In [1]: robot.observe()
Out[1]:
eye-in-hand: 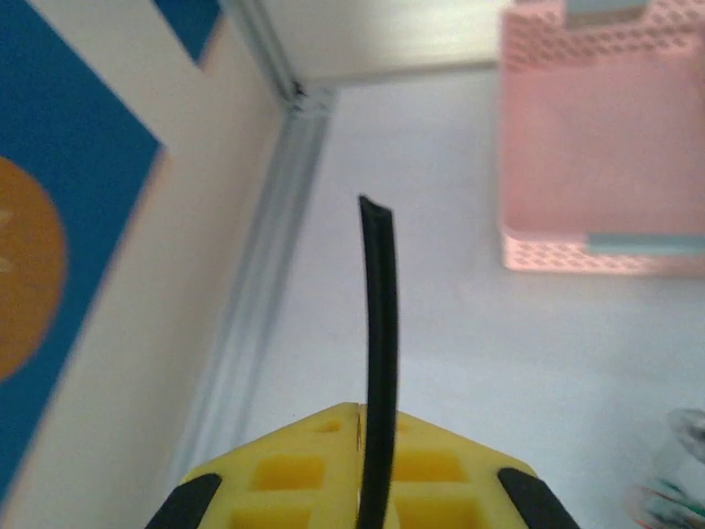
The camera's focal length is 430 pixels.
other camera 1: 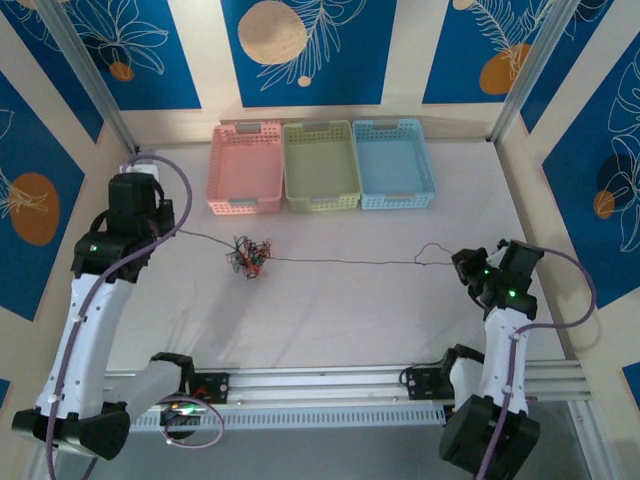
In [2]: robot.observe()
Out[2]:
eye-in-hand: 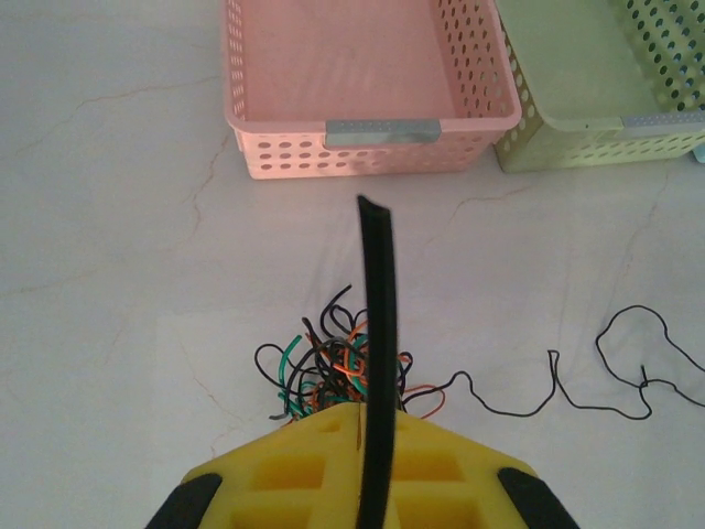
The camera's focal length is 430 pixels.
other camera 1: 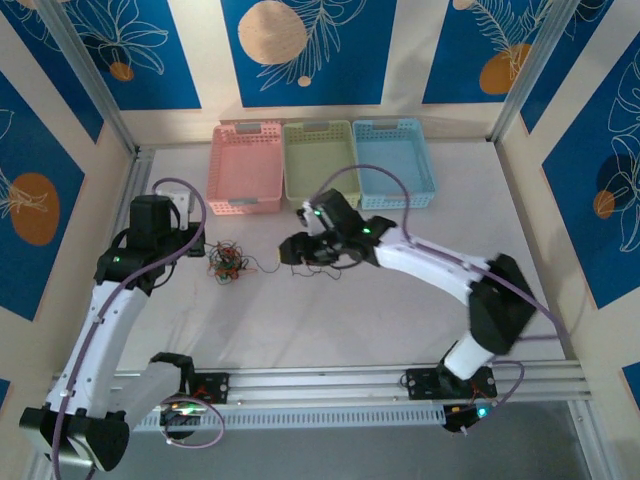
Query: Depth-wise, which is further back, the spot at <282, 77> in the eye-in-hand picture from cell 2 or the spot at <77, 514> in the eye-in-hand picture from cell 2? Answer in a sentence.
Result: The spot at <282, 77> in the eye-in-hand picture from cell 2 lies farther out.
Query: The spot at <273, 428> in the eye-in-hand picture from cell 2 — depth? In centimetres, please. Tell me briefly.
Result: Estimated at 29.6 cm.
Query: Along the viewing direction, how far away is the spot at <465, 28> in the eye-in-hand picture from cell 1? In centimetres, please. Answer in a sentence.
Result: That's 52.4 cm.
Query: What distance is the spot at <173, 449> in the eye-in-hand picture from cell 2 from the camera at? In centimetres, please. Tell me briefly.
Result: Looks like 28.4 cm.
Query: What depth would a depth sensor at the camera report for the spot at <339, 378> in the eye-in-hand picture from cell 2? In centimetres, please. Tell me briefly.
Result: Somewhere near 28.2 cm.
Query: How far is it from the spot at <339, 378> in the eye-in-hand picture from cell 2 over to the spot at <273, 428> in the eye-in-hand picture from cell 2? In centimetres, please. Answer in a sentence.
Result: I get 6.1 cm.
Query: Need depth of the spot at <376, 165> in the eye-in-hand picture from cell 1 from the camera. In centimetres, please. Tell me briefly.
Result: 51.6 cm, roughly.
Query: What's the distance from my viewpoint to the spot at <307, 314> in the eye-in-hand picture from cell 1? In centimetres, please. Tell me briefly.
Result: 45.2 cm, roughly.
